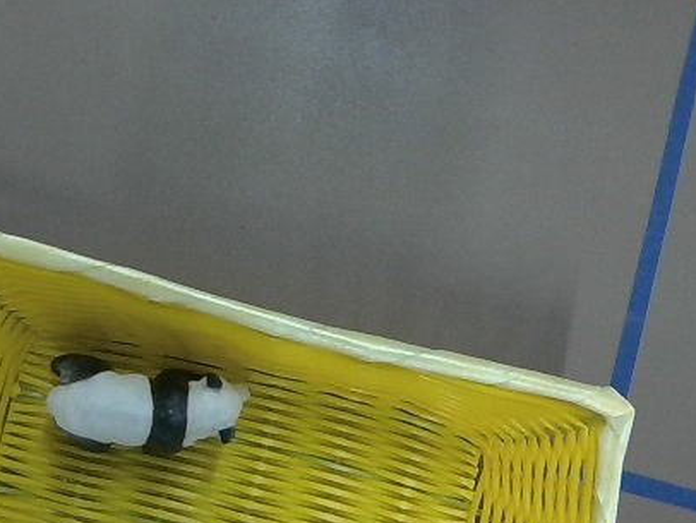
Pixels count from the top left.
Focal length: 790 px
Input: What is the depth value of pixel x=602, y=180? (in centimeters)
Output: About 41.2 centimeters
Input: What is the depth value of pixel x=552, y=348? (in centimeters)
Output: About 39.8 centimeters
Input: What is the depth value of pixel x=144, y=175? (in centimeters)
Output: About 37.6 centimeters
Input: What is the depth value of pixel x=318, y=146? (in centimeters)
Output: About 39.1 centimeters
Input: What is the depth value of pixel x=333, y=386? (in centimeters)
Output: About 36.5 centimeters
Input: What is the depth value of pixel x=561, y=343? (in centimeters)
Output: About 39.9 centimeters
